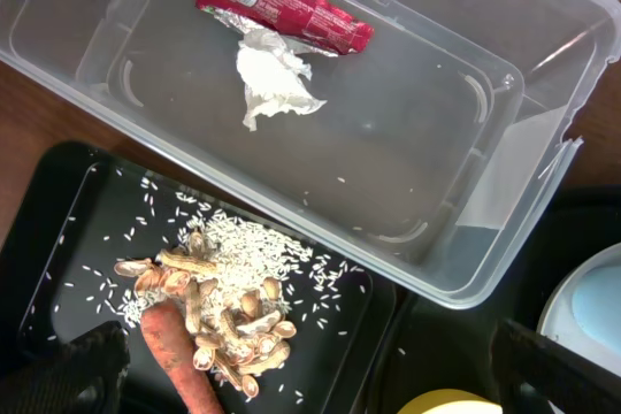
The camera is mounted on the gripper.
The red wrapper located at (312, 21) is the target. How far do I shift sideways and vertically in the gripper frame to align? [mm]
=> The sideways and vertical offset from the gripper's axis to the red wrapper located at (312, 21) is 1 mm right and 75 mm up.
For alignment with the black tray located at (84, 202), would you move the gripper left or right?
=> Left.
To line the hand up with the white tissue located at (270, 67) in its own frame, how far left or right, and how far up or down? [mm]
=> To center the white tissue located at (270, 67) on the tool axis, the gripper moves 28 mm left and 46 mm up.
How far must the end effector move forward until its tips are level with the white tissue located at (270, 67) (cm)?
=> About 20.5 cm along the axis.
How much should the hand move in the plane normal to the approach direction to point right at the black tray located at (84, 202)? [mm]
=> To center the black tray located at (84, 202) on the tool axis, the gripper moves 185 mm left and 58 mm down.
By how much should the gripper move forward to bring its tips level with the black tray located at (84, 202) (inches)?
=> About 8.0 in along the axis.
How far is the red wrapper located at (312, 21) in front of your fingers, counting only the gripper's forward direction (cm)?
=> The red wrapper located at (312, 21) is 25.9 cm ahead.
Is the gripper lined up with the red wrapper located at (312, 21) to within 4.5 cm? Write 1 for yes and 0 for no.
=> 0
